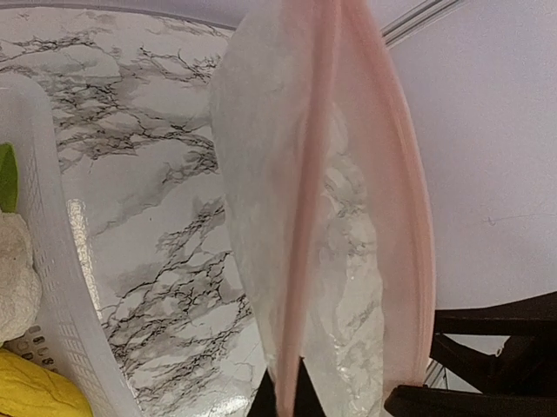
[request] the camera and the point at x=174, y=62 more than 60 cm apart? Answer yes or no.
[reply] no
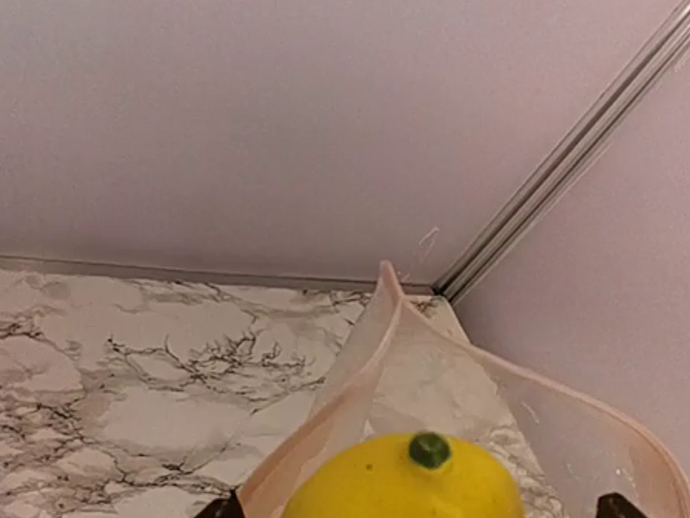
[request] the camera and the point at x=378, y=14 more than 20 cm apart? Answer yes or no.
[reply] yes
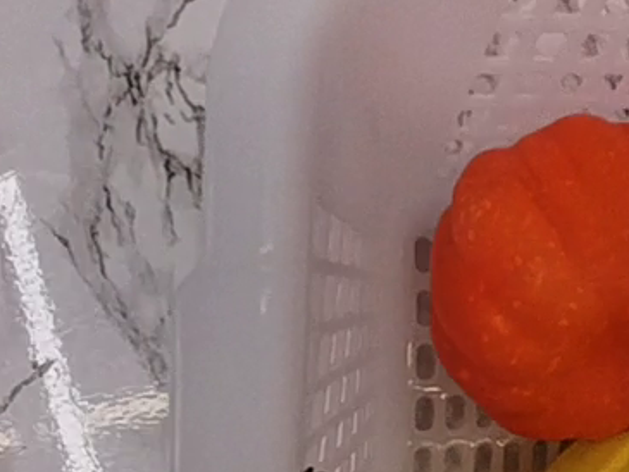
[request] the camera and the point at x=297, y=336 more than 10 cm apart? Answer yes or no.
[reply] no
